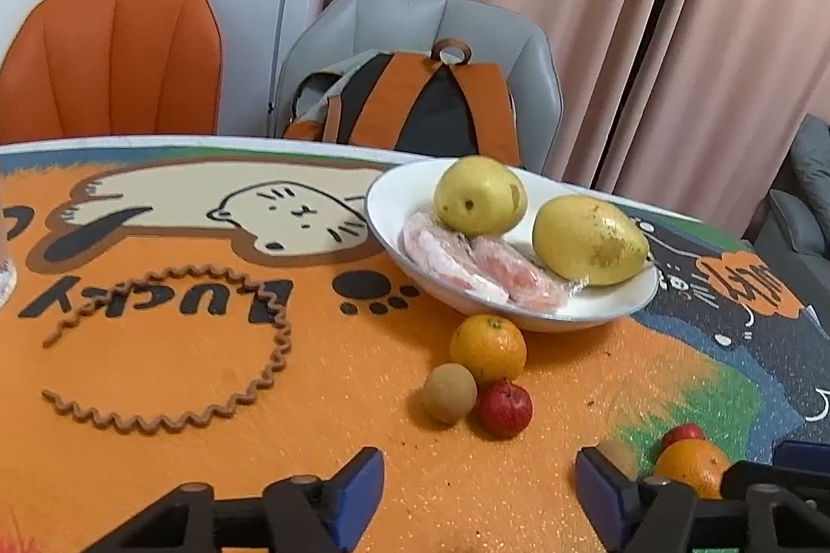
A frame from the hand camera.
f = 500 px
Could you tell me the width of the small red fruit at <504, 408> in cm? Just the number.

2.7

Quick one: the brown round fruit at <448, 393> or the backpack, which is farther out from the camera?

backpack

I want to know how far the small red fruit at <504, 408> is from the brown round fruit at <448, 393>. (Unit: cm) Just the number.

2.8

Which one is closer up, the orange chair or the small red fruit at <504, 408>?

small red fruit

